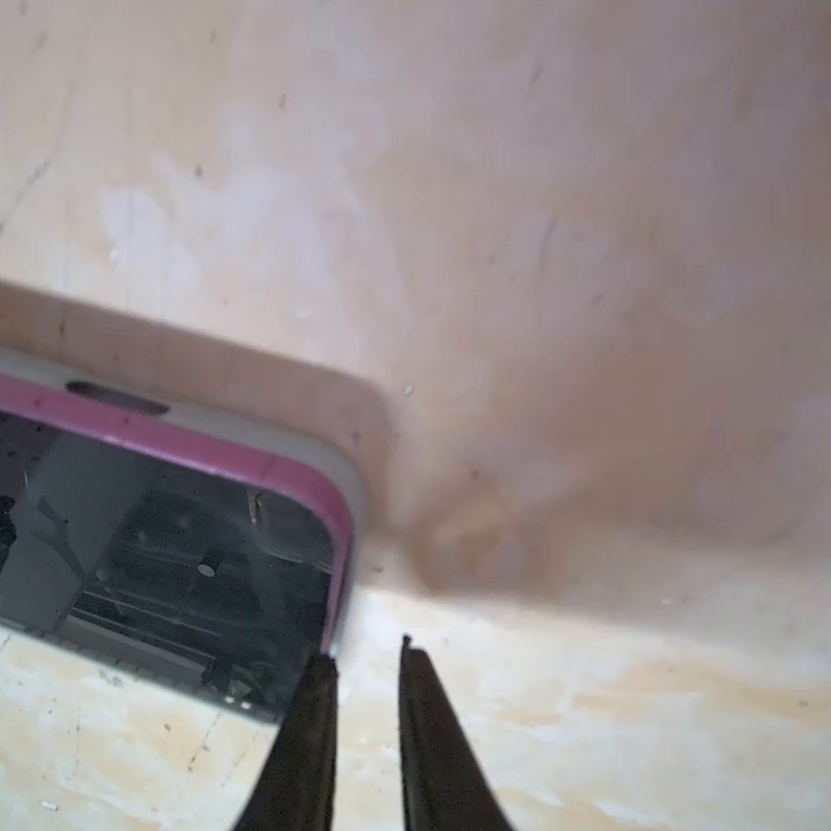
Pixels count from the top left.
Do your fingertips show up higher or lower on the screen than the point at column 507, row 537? lower
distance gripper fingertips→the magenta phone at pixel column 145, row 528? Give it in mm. 54
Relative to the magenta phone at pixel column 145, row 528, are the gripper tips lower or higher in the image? lower
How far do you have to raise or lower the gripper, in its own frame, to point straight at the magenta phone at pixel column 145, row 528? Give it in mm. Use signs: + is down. -20
